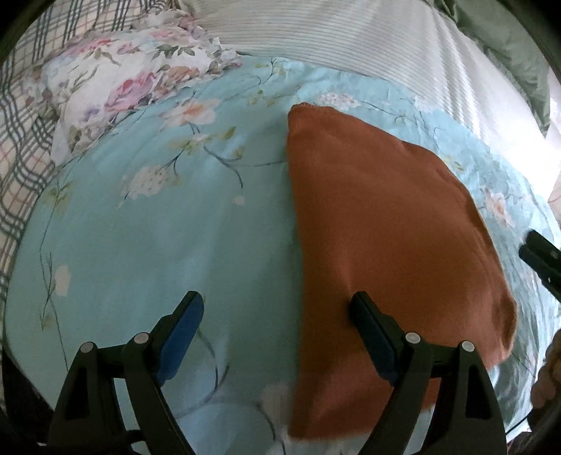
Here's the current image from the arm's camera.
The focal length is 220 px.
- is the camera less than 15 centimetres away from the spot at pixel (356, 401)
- yes
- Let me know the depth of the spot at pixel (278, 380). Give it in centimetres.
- 11.5 centimetres
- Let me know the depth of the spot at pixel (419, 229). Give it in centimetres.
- 14.9 centimetres
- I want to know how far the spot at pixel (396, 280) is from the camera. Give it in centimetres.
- 12.3 centimetres
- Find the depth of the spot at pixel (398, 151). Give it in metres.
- 0.214 metres
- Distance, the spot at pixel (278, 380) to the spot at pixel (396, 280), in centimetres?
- 9.9 centimetres
